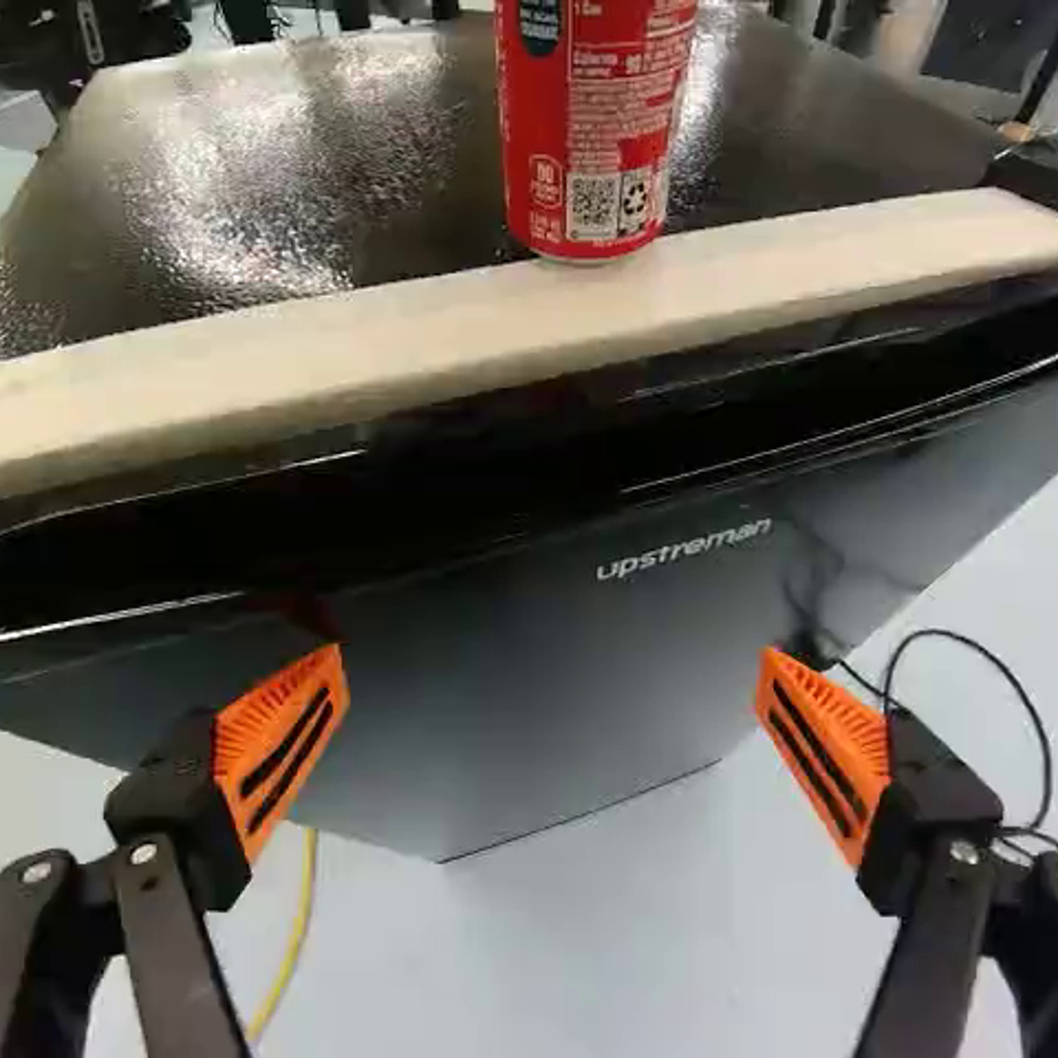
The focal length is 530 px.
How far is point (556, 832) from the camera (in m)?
0.79
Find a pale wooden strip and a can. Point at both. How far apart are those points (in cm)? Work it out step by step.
Pale wooden strip: at (351, 344), depth: about 16.4 cm
Can: at (596, 122), depth: about 14.9 cm
Offset in the image plane: about 9.5 cm
Depth offset = 16.4 - 14.9 = 1.5 cm
Distance = sqrt(offset in the image plane^2 + depth offset^2) = sqrt(9.5^2 + 1.5^2) = 9.6 cm
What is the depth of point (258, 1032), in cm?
65.9
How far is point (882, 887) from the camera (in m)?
0.12
